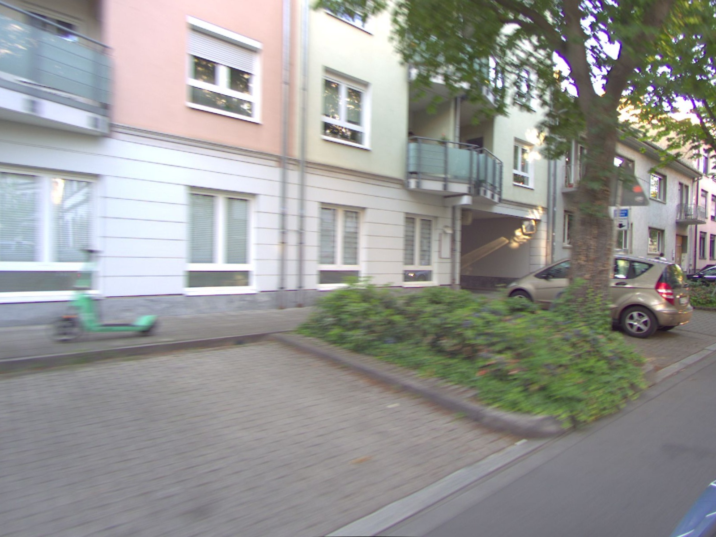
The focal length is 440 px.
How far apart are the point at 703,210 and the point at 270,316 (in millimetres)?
31555

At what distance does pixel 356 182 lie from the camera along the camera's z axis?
35.8 ft

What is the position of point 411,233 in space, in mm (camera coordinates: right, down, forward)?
(1531, -959, 12561)

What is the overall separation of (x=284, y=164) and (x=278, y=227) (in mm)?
1317

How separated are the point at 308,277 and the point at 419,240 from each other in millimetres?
3964

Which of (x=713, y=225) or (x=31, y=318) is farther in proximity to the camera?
(x=713, y=225)

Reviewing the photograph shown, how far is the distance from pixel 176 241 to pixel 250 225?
1.62m

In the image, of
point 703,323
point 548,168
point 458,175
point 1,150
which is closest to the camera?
point 1,150

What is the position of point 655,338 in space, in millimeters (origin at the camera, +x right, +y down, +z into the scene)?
(5745, 1288, 8446)

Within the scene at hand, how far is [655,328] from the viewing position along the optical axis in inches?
333

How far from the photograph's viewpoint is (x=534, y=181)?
16461 mm

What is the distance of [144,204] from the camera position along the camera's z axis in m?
7.91

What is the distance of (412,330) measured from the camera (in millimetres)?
6784

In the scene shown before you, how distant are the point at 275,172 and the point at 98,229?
3.53 m

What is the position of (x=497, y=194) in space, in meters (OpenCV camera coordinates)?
(4.45, -2.27, 14.03)

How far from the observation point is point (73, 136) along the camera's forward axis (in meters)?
7.21

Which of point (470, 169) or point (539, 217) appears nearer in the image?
point (470, 169)

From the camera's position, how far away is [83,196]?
24.6 ft

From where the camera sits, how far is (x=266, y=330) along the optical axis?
690cm

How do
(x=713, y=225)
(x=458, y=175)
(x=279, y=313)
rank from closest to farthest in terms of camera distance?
(x=279, y=313) → (x=458, y=175) → (x=713, y=225)

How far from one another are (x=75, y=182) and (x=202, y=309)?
296 centimetres

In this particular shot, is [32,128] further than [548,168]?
No

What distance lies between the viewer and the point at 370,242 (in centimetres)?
1130
